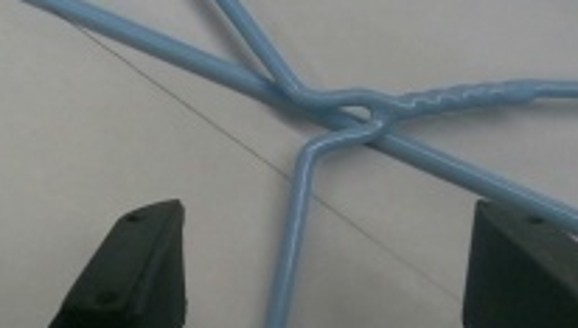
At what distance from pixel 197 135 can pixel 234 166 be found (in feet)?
0.039

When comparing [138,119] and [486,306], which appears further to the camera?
[138,119]

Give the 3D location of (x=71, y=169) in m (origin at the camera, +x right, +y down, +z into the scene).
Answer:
(-0.052, 0.001, 0.144)

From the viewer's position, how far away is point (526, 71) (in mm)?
155

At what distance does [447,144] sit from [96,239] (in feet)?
0.283

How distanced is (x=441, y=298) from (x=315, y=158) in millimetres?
44

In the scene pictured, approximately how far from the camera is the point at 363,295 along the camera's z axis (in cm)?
13.8

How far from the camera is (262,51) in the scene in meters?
0.152

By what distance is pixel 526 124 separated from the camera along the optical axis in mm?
151

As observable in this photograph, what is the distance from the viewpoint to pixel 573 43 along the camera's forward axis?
0.517 feet

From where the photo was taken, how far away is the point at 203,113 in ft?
0.490

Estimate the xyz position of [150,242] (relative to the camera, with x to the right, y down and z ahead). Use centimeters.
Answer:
(-1.9, 1.1, 8.3)

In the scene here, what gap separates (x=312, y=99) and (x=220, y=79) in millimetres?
23

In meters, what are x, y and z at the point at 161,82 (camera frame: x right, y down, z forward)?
(-0.031, -0.020, 0.151)

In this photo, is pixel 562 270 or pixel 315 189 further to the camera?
pixel 315 189

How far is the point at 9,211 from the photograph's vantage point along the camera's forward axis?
141 mm

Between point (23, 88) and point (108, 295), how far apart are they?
0.097m

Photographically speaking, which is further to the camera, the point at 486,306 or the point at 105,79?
the point at 105,79

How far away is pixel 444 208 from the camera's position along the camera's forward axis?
0.144m

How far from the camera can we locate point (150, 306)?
0.074m
